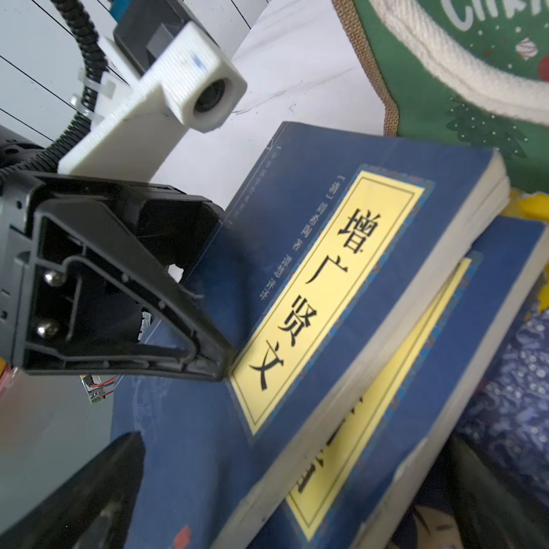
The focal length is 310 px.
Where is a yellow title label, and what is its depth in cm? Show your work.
Location: (379, 201)
Opposite edges: (242, 408), (393, 179)
Apparent size = sqrt((393 - 242)^2 + (408 - 179)^2) = 274 px
Actual size: about 9.4 cm
Distance = focal length * actual size / apparent size = 310 * 9.4 / 274 = 10.6 cm
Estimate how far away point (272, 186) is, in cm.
16.2
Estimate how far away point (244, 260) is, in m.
0.150
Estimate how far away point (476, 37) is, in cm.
14.6
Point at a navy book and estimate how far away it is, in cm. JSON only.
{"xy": [355, 220], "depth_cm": 11.3}
